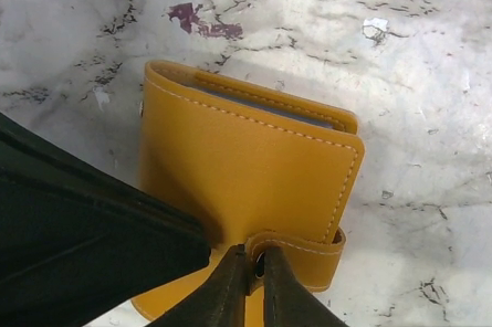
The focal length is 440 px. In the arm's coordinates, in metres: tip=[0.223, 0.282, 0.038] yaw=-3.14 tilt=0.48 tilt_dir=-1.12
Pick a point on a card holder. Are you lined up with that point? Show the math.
Card holder: pixel (257, 160)
Where the gripper would land: (261, 253)
Offset right in the image ≈ -0.001 m
Offset up in the image ≈ 0.034 m
Image right, in the arm's axes = (cos(yaw), sin(yaw)) = (cos(-3.14), sin(-3.14)) = (-1.000, -0.002)
Image up, in the arm's axes = (-sin(yaw), cos(yaw)) = (0.002, -1.000)
Move = offset right · image right + offset up · image up = -0.001 · (-1.000, -0.002) + 0.034 · (0.002, -1.000) = (0.001, -0.034) m
New position = tip + move = (0.223, 0.282) + (0.001, -0.034) = (0.224, 0.248) m
Distance to move = √(0.001² + (-0.034)²) = 0.034 m
Lined up (within 0.02 m)? 0.034 ≥ 0.02, so no
